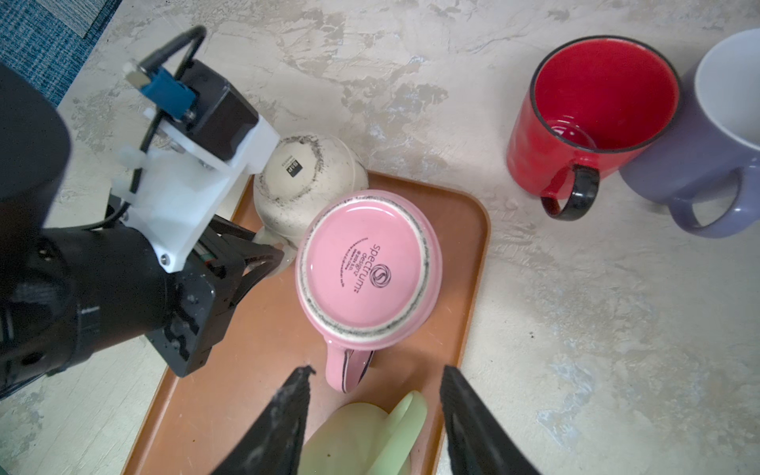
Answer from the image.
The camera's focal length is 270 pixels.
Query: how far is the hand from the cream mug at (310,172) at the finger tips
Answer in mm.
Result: About 150 mm.
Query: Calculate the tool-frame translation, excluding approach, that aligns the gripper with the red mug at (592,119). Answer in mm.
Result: Right: 199 mm; up: 66 mm.
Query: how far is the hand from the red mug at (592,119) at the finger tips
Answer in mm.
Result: About 286 mm.
